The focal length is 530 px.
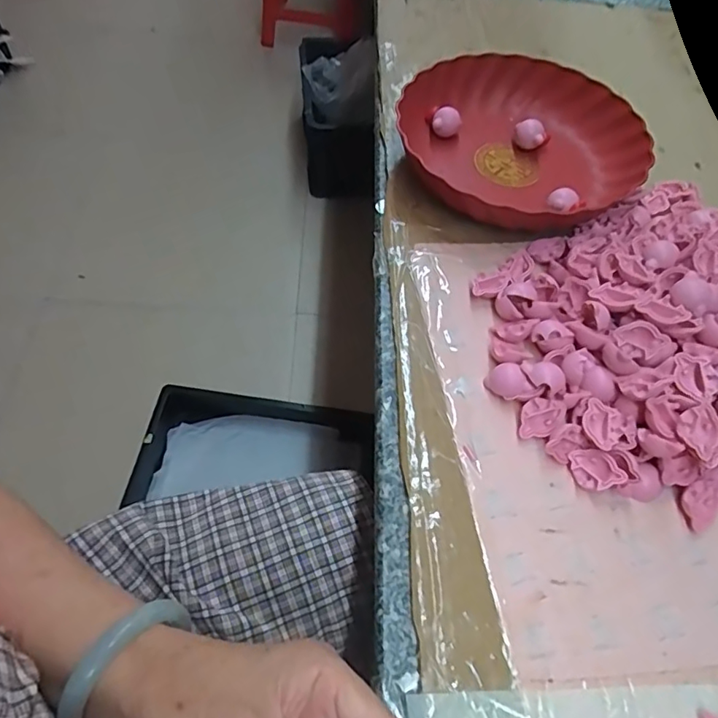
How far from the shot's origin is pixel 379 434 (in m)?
0.40

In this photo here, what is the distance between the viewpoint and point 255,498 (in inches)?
18.68

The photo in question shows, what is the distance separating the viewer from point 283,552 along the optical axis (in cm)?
44.0

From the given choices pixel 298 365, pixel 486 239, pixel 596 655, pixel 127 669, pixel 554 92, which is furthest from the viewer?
pixel 298 365

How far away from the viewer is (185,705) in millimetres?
208

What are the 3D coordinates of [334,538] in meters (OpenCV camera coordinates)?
(-0.021, 0.152, 0.447)

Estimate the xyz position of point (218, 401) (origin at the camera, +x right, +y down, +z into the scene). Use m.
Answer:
(-0.305, 0.093, 1.149)

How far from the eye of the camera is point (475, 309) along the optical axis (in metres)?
0.46

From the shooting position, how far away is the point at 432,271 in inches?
18.86

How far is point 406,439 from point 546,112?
1.429ft

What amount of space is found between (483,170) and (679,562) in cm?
39.9

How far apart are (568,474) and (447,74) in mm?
456

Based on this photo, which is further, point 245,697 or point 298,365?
point 298,365

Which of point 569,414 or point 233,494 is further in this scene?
point 233,494

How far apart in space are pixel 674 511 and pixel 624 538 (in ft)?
0.16

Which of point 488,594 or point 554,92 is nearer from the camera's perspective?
point 488,594

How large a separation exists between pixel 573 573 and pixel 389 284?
0.27 meters

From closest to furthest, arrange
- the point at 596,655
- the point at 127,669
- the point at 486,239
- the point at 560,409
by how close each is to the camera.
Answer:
1. the point at 127,669
2. the point at 596,655
3. the point at 560,409
4. the point at 486,239

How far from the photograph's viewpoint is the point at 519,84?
0.62 metres

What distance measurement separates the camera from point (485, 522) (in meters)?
0.36

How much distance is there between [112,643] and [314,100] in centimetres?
156.0

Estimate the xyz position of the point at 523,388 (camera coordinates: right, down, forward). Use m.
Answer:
(0.124, 0.022, 0.401)

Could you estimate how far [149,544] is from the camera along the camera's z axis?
16.63 inches
